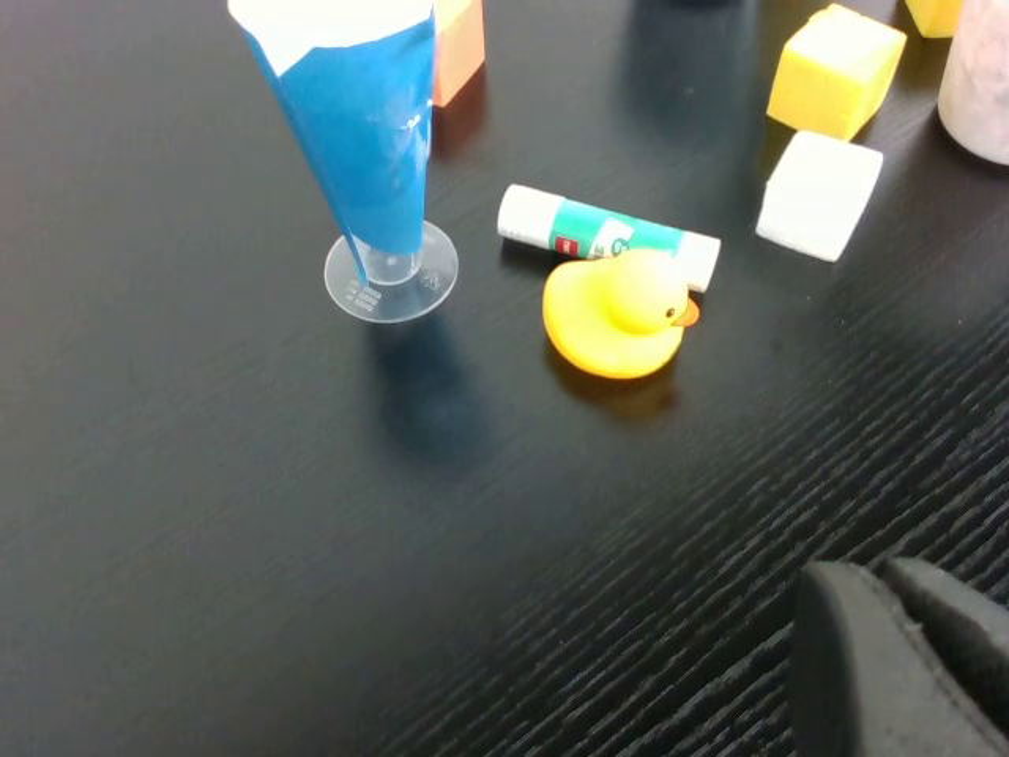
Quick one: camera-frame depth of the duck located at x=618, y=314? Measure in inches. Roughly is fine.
The duck located at x=618, y=314 sits about 13 in away.
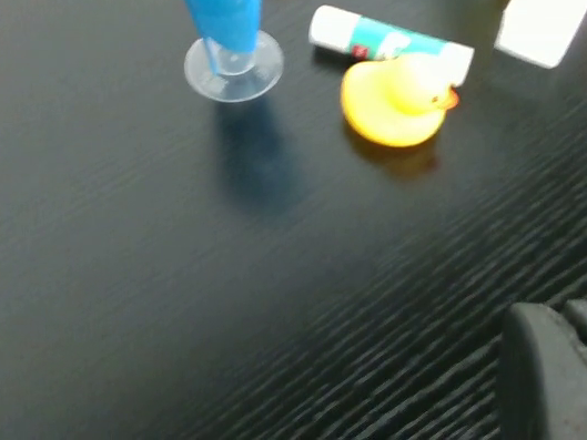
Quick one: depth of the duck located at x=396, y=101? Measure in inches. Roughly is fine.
The duck located at x=396, y=101 sits about 13 in away.
